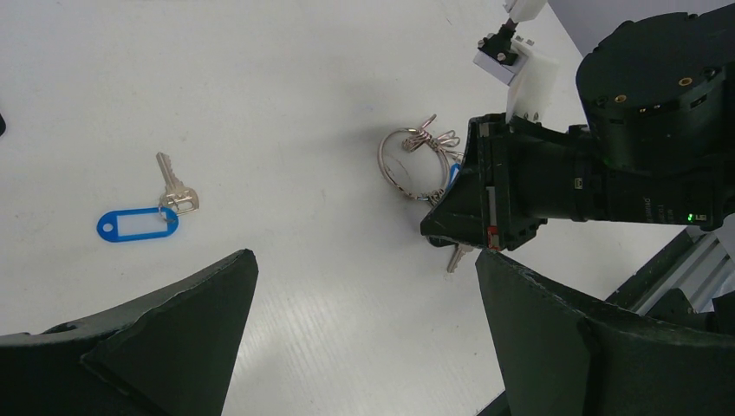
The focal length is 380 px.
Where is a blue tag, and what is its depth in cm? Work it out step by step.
Position in the image: (113, 220)
Endpoints: (136, 208), (139, 240)
Apparent size = √((139 - 136)² + (240 - 208)²) = 32 px
Physical size ≈ 2.3 cm
Distance from the camera = focal length × physical size / apparent size = 380 × 2.3 / 32 = 27.3 cm
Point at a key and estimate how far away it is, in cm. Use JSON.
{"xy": [179, 198], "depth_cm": 27.9}
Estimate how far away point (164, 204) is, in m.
0.272
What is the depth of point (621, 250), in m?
0.499
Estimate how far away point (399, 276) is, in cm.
33.7
